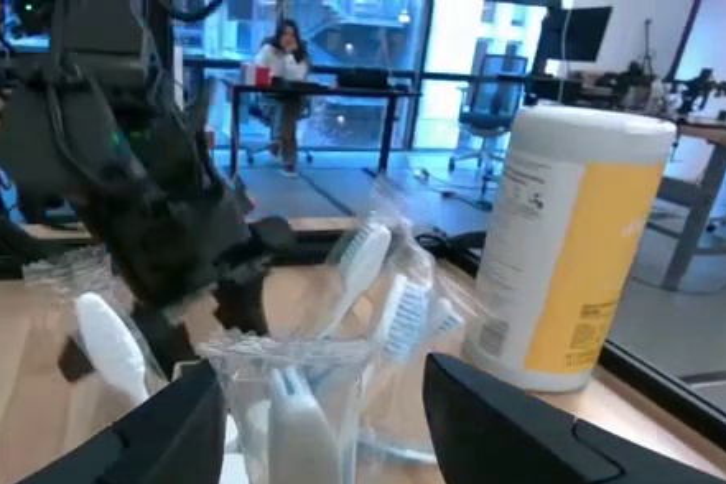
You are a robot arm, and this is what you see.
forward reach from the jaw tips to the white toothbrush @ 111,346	5.1 cm
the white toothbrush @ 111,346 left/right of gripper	left
